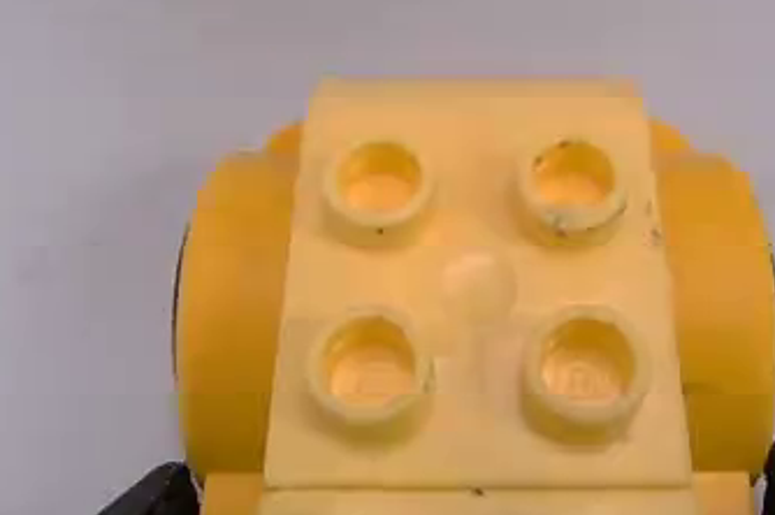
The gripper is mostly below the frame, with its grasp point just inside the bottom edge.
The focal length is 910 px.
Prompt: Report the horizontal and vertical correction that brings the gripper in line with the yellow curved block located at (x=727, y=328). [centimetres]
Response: right 2.2 and up 2.4

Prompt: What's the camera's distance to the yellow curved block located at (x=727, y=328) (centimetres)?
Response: 8.3

